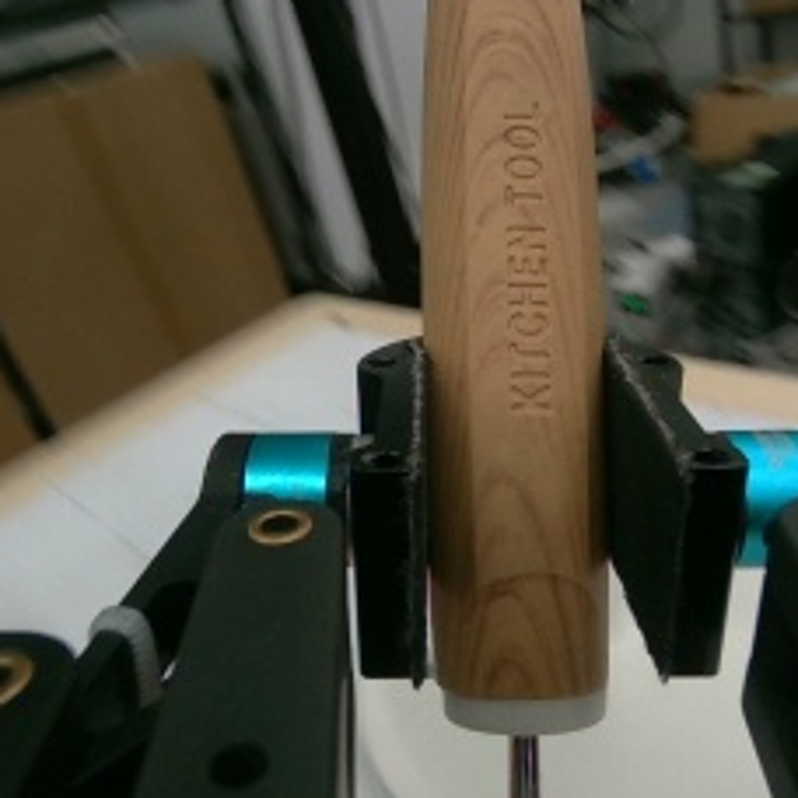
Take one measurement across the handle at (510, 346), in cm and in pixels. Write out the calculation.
True size ≈ 2.0 cm
Edges: (428, 346), (600, 346)
Size in pixels = 600 - 428 = 172 px
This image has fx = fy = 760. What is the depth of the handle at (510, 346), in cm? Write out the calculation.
Distance from the camera = focal length · true size / size in pixels = 760 · 2.0 / 172 = 8.8 cm
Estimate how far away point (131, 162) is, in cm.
196.4
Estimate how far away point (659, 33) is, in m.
2.995
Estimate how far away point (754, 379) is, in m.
0.443
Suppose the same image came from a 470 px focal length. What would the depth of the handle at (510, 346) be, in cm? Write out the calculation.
Distance from the camera = focal length · true size / size in pixels = 470 · 2.0 / 172 = 5.5 cm
